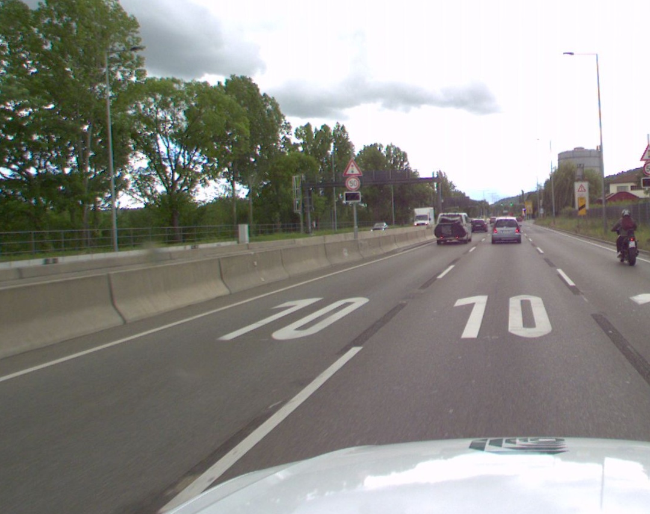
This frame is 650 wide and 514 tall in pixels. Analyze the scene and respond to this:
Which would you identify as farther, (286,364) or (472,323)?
(472,323)

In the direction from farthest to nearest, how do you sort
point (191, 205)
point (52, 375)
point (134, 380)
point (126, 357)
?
point (191, 205) > point (126, 357) > point (52, 375) > point (134, 380)

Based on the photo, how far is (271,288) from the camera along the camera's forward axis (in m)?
14.4

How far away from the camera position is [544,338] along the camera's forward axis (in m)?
6.82

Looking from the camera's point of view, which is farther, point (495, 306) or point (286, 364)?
point (495, 306)

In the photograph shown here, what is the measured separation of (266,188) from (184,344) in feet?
224

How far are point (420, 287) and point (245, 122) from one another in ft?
151

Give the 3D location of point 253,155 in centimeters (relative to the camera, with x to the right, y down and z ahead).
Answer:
(-657, -1050, 6562)

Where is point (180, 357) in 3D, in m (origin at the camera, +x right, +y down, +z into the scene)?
(-1.49, 1.10, 7.60)

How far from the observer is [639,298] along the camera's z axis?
370 inches

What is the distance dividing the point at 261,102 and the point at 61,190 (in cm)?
2540

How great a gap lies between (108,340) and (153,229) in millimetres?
55167

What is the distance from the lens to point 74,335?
9.44 m

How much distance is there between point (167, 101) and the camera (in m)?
59.3

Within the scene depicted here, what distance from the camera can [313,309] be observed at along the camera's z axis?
10.6 metres

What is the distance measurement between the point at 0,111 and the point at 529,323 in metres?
36.6

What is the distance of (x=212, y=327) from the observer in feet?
31.3

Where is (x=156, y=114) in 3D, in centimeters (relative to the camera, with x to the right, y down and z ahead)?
(-1298, -1180, 5453)

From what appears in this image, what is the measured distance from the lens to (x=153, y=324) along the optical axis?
1012 cm

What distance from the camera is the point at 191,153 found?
5742 cm

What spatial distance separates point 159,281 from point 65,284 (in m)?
2.16

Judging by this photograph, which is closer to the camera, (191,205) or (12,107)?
(12,107)

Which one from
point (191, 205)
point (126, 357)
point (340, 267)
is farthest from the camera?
point (191, 205)
